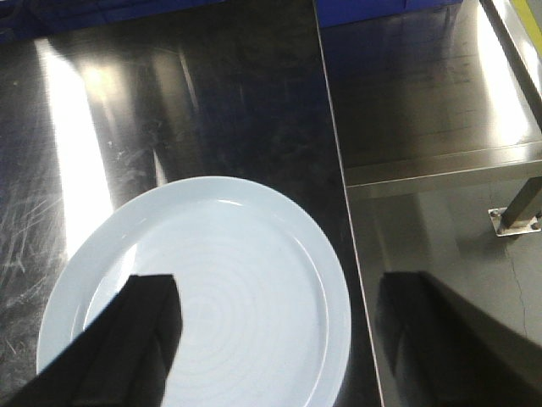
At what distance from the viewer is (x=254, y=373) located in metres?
0.240

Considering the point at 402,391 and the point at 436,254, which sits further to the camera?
the point at 436,254

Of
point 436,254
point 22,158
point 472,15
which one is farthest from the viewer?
point 436,254

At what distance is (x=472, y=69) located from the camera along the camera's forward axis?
0.855m

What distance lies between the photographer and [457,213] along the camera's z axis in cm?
111.2

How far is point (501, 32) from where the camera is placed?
870 mm

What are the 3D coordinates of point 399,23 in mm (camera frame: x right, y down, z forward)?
(295, -378, 970)

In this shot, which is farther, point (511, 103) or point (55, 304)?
point (511, 103)

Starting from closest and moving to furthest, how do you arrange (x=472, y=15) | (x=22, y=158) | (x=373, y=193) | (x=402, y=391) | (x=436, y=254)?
1. (x=402, y=391)
2. (x=22, y=158)
3. (x=373, y=193)
4. (x=472, y=15)
5. (x=436, y=254)

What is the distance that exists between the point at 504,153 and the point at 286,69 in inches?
21.24

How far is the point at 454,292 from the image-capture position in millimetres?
97

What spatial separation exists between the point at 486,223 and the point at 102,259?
1033mm

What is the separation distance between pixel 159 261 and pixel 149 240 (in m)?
0.018

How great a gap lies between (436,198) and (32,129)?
1.012 metres

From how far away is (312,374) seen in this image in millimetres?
232

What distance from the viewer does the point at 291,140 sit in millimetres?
324

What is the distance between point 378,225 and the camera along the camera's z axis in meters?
1.147

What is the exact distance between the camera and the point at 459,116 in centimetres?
80.1

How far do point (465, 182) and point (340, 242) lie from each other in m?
0.570

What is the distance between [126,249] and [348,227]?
0.151m

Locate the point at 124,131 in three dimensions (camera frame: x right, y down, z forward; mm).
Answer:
(-122, -49, 360)

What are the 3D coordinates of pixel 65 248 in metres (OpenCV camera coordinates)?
(-0.147, 0.042, 0.310)

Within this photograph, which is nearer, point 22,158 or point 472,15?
point 22,158
